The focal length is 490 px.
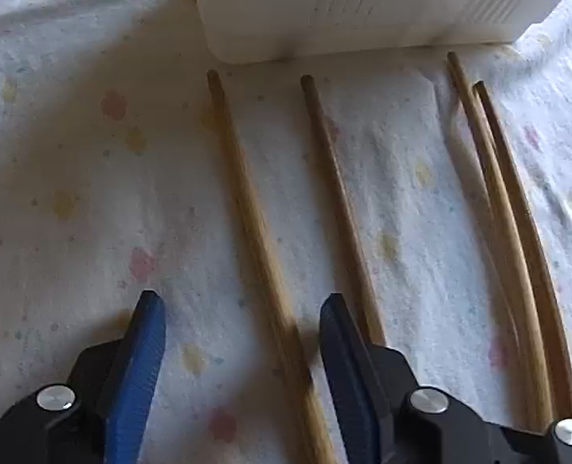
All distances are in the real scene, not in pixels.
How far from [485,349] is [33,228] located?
14.0 cm

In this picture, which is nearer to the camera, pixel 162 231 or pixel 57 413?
pixel 57 413

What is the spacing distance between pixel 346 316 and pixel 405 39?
100mm

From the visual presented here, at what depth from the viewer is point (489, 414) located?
0.136 metres

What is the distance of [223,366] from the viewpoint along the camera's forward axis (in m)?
0.127

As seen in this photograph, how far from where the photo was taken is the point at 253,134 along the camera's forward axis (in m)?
0.146

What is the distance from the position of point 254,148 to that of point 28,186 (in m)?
0.069

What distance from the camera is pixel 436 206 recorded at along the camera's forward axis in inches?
5.93

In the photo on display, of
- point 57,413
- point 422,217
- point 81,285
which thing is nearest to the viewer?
point 57,413

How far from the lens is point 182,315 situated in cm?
12.9

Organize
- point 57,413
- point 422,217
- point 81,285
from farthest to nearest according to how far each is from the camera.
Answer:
point 422,217 → point 81,285 → point 57,413

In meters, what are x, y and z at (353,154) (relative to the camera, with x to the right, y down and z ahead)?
(0.021, -0.024, 0.149)

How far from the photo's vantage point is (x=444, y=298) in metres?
0.143

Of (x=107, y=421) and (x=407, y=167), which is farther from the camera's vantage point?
(x=407, y=167)

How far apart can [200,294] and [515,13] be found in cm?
14.5

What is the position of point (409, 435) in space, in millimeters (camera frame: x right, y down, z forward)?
(22, 36, 79)

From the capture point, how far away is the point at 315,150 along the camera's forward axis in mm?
148

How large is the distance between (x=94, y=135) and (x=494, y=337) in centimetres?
13.8

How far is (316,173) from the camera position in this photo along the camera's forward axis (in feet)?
0.479

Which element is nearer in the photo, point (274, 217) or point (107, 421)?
point (107, 421)

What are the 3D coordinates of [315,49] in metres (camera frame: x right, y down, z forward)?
(0.010, -0.059, 0.152)

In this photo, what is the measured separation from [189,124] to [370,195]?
5.9 cm

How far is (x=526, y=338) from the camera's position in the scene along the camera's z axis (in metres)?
0.143
